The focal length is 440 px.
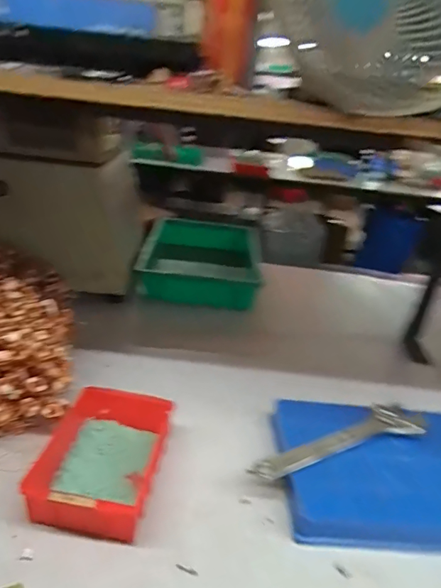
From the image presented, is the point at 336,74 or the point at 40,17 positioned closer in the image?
the point at 336,74

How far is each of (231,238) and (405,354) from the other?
1.943 feet

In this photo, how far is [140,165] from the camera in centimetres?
269.0

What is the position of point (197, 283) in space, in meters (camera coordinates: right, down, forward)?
(-0.057, -0.016, 1.018)

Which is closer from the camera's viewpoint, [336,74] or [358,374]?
[336,74]

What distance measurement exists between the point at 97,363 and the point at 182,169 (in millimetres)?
2214

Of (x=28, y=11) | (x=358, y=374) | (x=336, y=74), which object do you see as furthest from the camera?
(x=358, y=374)

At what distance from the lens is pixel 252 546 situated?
0.471m

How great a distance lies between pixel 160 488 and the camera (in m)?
0.524

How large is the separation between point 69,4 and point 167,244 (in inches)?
31.18

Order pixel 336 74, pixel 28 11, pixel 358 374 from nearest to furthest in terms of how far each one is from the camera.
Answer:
1. pixel 336 74
2. pixel 28 11
3. pixel 358 374

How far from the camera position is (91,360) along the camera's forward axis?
773mm

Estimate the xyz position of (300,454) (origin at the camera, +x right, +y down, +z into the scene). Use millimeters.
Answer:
(102, 210, 555)

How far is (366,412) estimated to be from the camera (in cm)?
65.8

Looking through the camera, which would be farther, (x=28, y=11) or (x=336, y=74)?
(x=28, y=11)

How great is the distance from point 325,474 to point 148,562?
0.245 m

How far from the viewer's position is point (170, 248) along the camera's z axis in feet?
4.357

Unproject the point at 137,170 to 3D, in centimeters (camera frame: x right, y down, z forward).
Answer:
(-50.4, -70.7, 270.3)

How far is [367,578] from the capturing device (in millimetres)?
454

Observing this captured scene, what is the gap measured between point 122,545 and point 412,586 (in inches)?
12.43

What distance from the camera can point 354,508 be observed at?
20.43 inches

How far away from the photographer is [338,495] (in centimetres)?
52.8

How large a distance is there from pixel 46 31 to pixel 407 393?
2.468 feet
